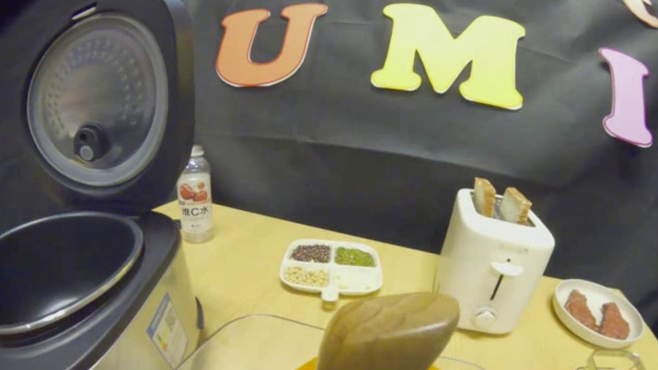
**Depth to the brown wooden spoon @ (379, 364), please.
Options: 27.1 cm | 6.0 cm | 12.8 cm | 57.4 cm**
6.0 cm

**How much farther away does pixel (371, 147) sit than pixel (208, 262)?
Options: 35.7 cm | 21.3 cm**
21.3 cm

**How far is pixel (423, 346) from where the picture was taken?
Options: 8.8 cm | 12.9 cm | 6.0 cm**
6.0 cm

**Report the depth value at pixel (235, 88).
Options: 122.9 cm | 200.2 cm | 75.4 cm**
75.4 cm

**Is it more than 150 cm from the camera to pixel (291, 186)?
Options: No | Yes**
No

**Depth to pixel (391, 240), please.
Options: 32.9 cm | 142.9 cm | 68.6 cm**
68.6 cm

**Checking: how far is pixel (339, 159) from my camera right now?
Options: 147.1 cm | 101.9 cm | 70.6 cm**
70.6 cm

